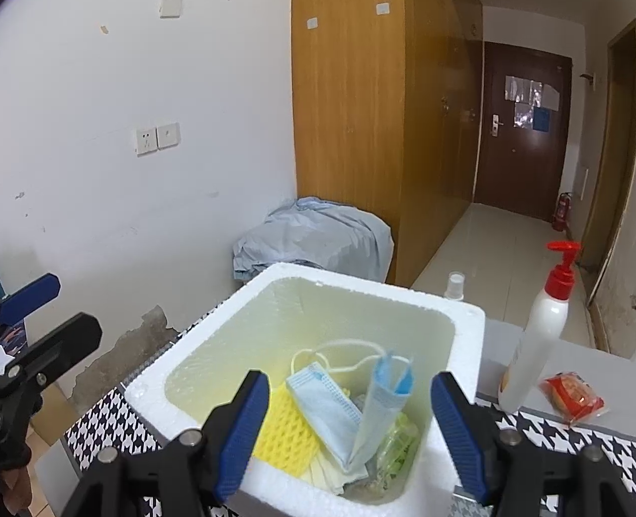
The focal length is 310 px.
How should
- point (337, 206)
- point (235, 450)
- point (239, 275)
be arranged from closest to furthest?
point (235, 450) < point (239, 275) < point (337, 206)

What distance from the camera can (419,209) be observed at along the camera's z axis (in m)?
1.62

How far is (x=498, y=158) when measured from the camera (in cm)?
299.3

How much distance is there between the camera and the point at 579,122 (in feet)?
7.23

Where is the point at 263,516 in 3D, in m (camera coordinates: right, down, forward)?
(-0.034, 0.135, 0.121)

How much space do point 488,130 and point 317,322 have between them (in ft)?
11.97

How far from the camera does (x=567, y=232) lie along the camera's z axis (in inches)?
98.27

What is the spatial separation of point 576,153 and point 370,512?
3835 mm

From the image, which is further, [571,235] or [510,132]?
[510,132]

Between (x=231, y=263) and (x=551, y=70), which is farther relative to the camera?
(x=551, y=70)

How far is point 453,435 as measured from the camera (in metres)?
0.08

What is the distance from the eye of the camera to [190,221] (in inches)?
45.47

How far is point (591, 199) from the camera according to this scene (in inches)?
71.76

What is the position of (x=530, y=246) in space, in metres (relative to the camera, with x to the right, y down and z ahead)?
(1.896, -0.160, 2.309)

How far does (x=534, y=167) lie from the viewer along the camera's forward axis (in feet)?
9.07

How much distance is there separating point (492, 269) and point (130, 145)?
2.27m

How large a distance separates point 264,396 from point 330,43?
151.9 cm
